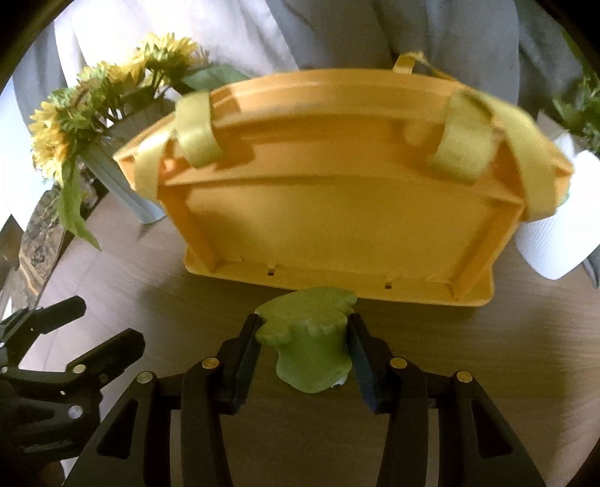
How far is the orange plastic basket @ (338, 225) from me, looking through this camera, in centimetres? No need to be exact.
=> 14 centimetres.
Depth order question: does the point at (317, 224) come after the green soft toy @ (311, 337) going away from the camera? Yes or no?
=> Yes.
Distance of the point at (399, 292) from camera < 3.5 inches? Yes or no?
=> No.
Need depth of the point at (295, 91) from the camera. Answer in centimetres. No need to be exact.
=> 20 centimetres.
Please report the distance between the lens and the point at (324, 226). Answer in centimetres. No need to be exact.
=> 14 centimetres.
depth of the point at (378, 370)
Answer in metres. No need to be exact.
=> 0.07 metres.
